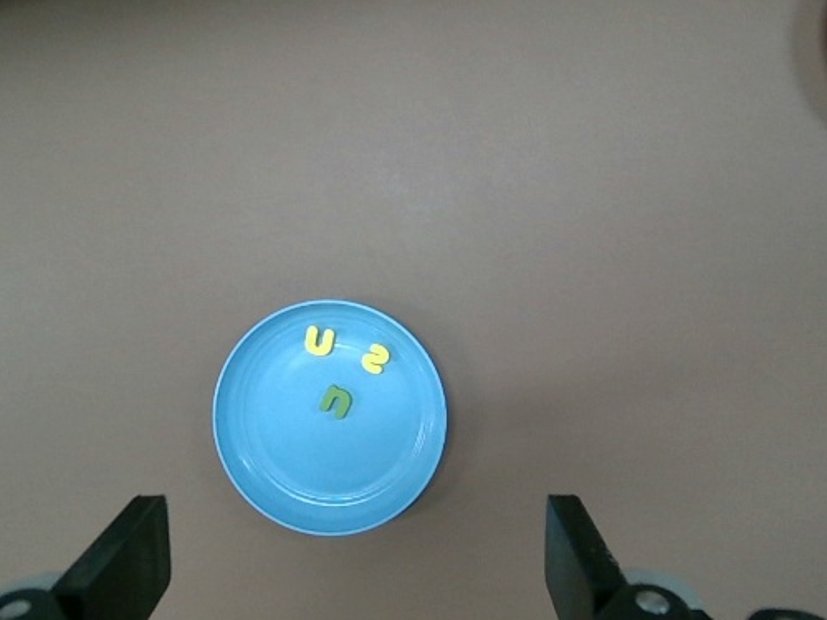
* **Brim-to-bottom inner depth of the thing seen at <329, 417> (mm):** 15
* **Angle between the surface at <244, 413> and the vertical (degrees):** 72
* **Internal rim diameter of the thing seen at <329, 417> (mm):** 187
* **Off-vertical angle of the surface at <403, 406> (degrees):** 85
